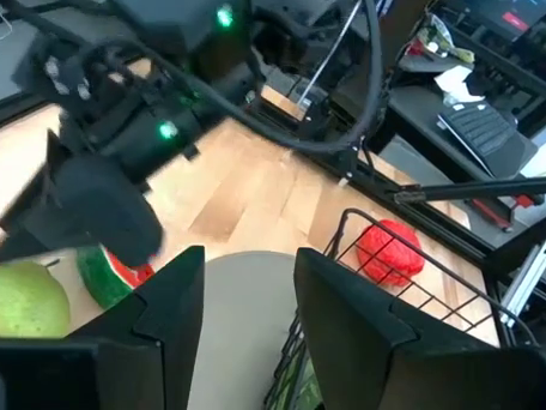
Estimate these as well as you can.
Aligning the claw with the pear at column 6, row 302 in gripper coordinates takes 0.148m to the left and 0.094m down.
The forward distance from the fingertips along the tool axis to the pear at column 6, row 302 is 0.116m.
